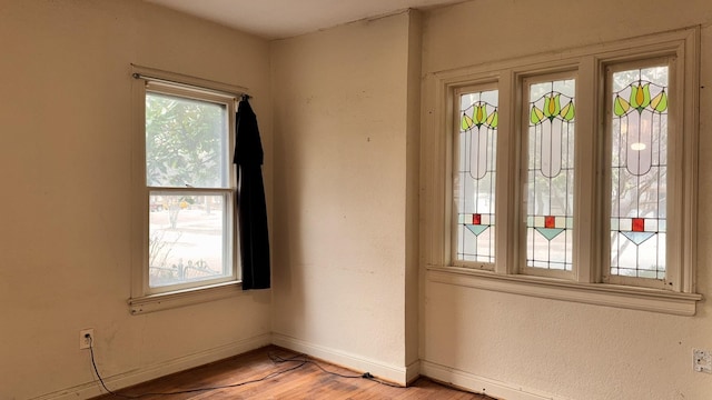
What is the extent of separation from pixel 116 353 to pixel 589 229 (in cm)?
292

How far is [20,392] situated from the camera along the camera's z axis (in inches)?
102

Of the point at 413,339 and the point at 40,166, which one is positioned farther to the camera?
the point at 413,339

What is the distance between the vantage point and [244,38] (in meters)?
3.71

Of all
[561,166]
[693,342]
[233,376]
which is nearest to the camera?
[693,342]

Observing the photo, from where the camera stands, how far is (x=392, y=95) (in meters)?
3.23

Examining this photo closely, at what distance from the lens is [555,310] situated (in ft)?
9.00

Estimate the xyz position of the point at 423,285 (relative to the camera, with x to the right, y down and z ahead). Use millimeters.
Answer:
(463, 586, 3283)

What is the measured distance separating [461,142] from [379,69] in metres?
0.75

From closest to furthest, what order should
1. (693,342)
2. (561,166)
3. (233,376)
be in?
1. (693,342)
2. (561,166)
3. (233,376)

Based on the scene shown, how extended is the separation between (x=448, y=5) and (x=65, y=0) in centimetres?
230

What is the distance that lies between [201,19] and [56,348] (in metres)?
2.33

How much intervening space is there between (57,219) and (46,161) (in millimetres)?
332

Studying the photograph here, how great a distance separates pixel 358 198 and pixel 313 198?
17.7 inches

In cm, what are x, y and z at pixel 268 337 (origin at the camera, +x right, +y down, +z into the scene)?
(-73, 114, 396)

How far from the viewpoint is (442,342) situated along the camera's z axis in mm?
3201

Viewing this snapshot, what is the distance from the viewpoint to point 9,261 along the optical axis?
256cm

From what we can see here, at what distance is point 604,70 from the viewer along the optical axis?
8.68 ft

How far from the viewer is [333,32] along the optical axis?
354cm

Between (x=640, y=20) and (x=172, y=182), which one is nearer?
(x=640, y=20)

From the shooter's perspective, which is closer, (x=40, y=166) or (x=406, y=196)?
(x=40, y=166)

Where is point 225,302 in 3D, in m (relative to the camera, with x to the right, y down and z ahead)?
(-0.99, 0.78, 3.62)

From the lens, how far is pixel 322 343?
3.66 metres
